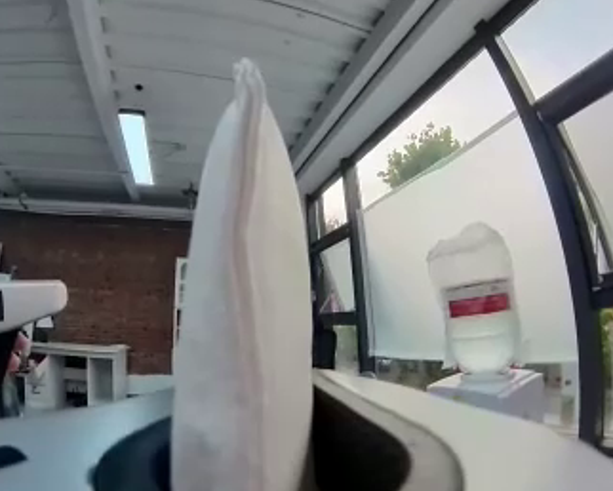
[INFO] sensor-to-point at (326,147) distance: 260 centimetres
[INFO] the point at (136,377) camera range: 318 centimetres
[INFO] range the point at (375,19) to the point at (136,377): 450 centimetres
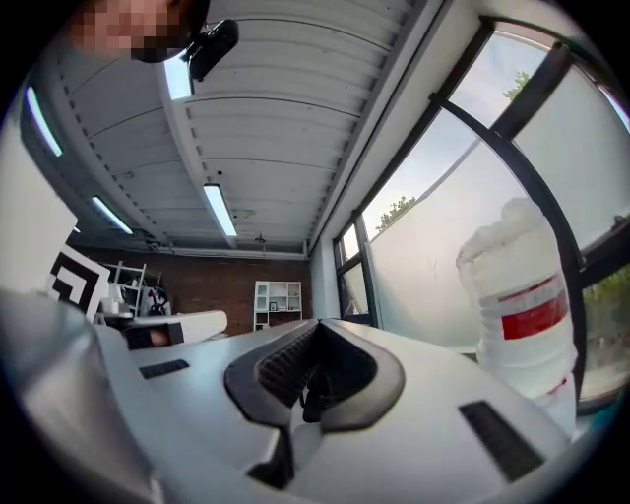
[INFO] sensor-to-point at (446,259) distance: 88 centimetres
[INFO] the point at (251,255) camera range: 336 centimetres
[INFO] range the point at (260,283) to the point at (251,255): 72 centimetres
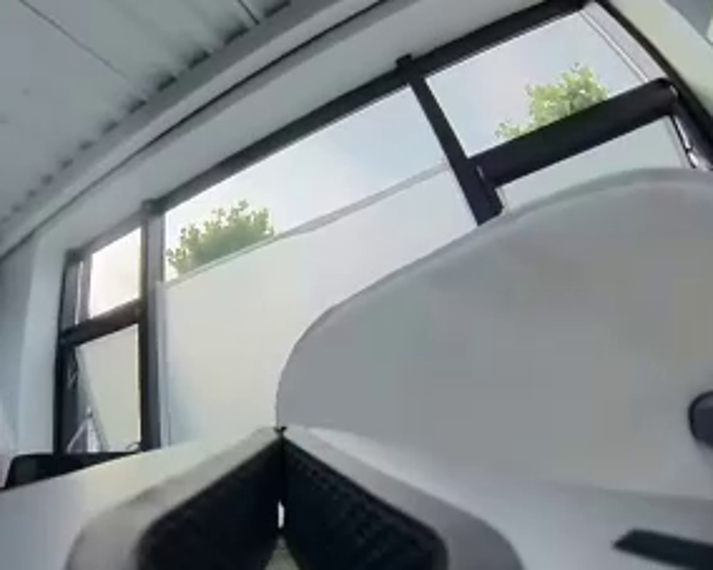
[INFO] sensor-to-point at (465,146) distance: 153 centimetres
[INFO] the point at (51,443) camera range: 188 centimetres
[INFO] range the point at (465,146) to the point at (187,207): 157 centimetres
